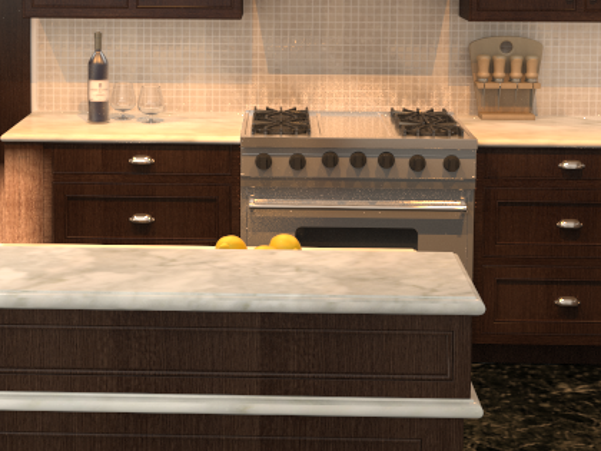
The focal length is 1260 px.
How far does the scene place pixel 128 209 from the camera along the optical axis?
500 centimetres

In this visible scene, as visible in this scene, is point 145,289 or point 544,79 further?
point 544,79

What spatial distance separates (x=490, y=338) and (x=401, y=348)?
290cm

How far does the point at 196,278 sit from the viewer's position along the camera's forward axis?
2336 mm

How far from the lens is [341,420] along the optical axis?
2.31 metres

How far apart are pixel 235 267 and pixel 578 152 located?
283 cm

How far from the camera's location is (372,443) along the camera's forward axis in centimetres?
233

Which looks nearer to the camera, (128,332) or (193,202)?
(128,332)

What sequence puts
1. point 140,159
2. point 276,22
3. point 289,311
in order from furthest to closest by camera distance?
point 276,22, point 140,159, point 289,311

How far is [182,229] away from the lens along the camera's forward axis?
5021 millimetres

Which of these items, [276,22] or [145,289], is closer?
[145,289]

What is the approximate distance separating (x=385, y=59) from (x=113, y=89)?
3.88ft

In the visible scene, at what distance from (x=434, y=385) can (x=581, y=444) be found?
231 centimetres

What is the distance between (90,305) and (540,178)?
3.05 metres

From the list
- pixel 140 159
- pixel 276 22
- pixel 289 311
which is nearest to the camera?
pixel 289 311

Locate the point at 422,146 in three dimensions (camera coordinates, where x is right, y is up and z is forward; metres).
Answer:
(0.47, 0.30, 4.87)

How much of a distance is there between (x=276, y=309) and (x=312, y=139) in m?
2.66

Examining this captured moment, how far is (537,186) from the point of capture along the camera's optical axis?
499cm

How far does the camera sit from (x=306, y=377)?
90.3 inches

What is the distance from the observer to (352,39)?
17.9 feet

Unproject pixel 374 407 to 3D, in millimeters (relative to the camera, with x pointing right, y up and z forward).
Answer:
(127, -311, 2290)

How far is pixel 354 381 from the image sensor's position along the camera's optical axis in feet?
7.53

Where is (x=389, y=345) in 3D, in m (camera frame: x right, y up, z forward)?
(0.16, -0.21, 2.29)
